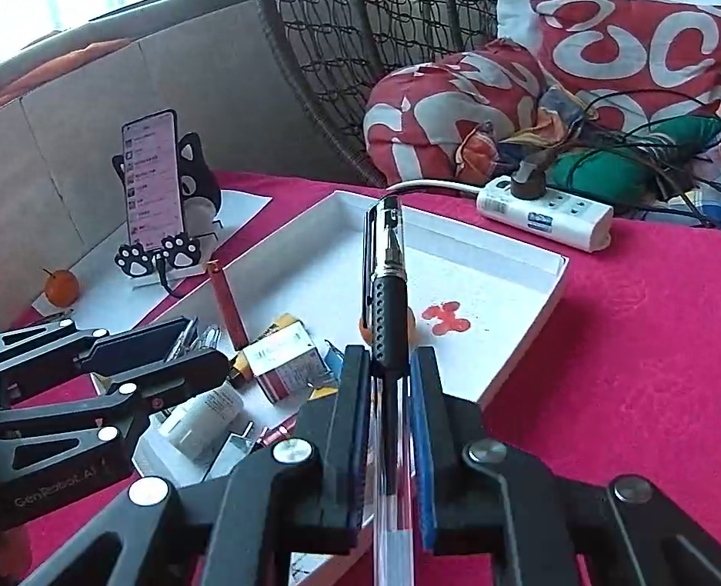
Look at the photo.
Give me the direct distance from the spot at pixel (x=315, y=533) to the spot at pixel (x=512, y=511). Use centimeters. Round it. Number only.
3
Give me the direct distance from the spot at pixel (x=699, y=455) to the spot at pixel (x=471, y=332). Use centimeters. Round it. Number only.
19
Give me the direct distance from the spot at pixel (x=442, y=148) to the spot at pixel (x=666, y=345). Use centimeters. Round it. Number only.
34
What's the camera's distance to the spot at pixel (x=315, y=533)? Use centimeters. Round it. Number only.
7
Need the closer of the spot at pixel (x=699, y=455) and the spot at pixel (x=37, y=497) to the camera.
spot at pixel (x=37, y=497)
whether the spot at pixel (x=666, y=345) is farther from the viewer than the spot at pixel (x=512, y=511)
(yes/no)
yes
